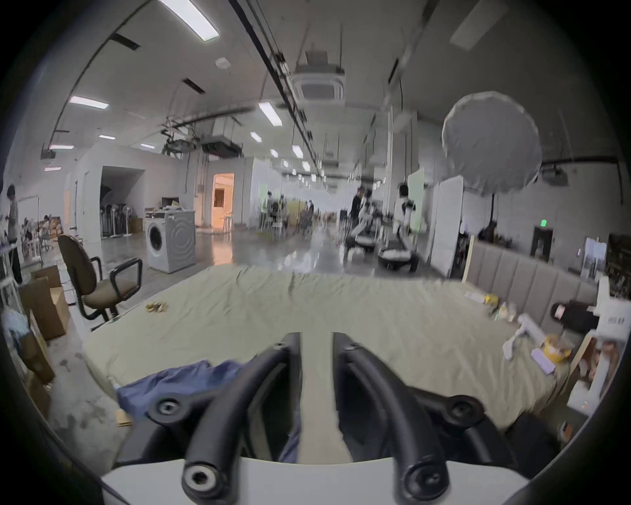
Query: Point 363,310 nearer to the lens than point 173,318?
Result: no
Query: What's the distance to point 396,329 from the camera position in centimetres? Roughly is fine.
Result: 68
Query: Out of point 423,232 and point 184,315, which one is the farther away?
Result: point 423,232
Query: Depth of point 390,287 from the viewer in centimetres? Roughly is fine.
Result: 116
